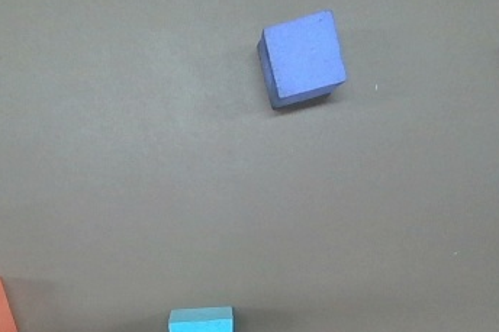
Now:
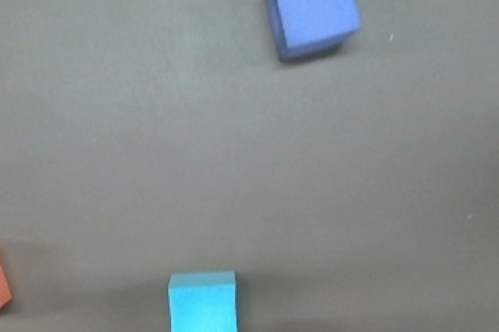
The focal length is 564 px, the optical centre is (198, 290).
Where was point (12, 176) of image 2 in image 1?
[20, 216]
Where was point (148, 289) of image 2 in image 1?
[149, 323]
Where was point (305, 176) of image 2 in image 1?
[298, 215]
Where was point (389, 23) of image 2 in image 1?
[374, 75]
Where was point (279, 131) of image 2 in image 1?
[272, 174]
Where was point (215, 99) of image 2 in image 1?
[212, 144]
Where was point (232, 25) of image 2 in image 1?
[228, 77]
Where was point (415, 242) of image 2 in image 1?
[404, 278]
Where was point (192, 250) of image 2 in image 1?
[191, 286]
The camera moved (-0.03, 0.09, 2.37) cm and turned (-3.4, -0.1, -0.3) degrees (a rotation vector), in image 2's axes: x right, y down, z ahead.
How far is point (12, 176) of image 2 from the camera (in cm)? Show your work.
In image 1: (20, 216)
Lens distortion: small
With the camera's turn undone = (20, 216) rotated by (3.4, 0.1, 0.3) degrees = (20, 181)
Shift in x = 20 - 12 = 8 px, too small to triangulate
Depth by eye ≈ 52.7 cm
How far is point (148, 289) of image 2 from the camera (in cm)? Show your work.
In image 1: (149, 323)
Lens distortion: small
With the camera's turn undone = (149, 323) rotated by (3.4, 0.1, 0.3) degrees = (150, 289)
Shift in x = 150 - 148 = 2 px, too small to triangulate
Depth by eye ≈ 55.1 cm
